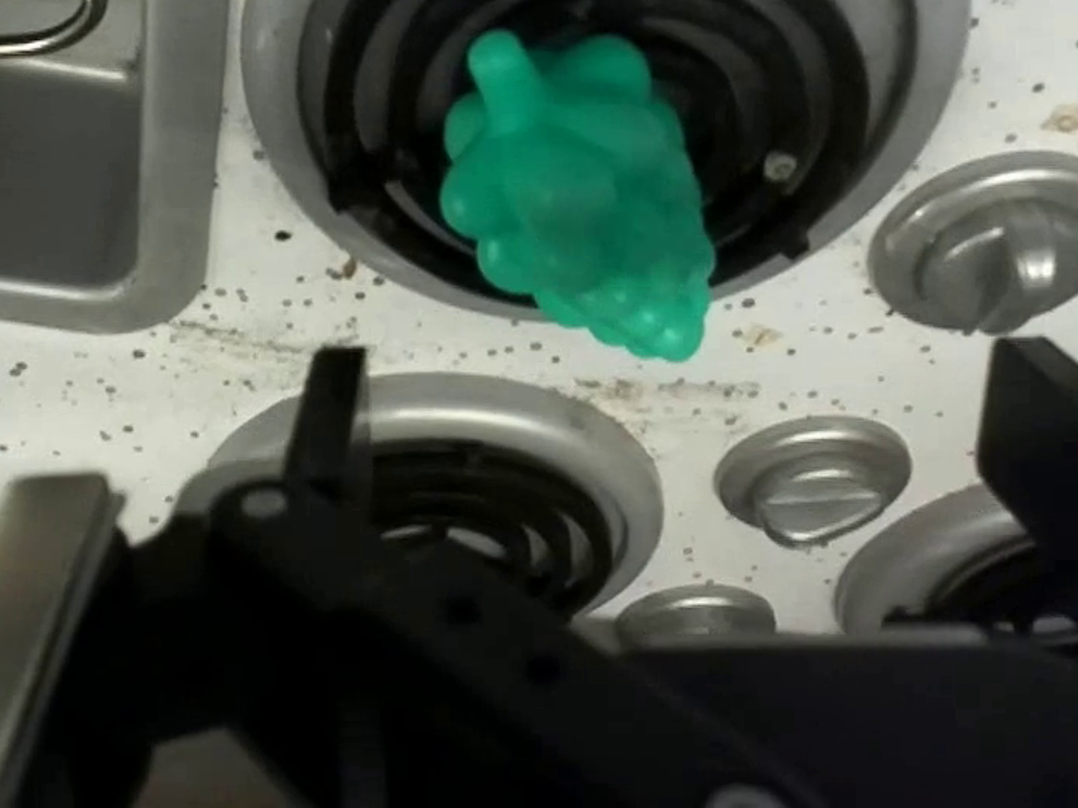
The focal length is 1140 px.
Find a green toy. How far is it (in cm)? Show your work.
Pixel: (570, 189)
Opposite edges: (573, 326), (586, 39)
Apparent size = sqrt((586 - 573)^2 + (326 - 39)^2) = 287 px
Physical size: about 4.7 cm
Distance = focal length * physical size / apparent size = 1140 * 4.7 / 287 = 18.7 cm
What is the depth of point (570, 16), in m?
0.190
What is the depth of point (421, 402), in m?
0.286
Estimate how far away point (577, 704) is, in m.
0.079
